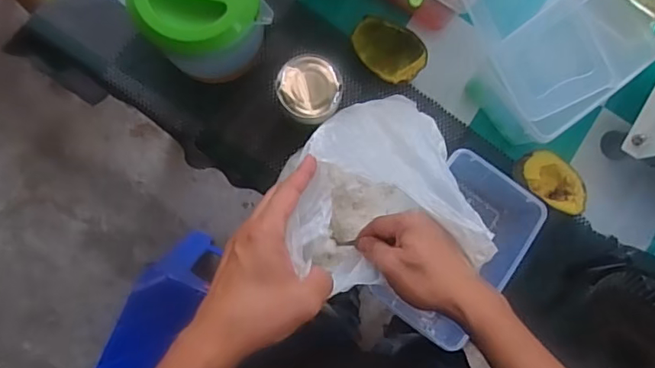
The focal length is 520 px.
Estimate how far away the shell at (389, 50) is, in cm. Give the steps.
Opposite edges: (358, 23), (420, 72)
Actual size ≈ 10.3 cm
Size in the image = √((420 − 358)² + (72 − 23)²) = 79 px
Distance = focal length × actual size ÷ size in the image = 520 × 10.3 ÷ 79 = 67.8 cm
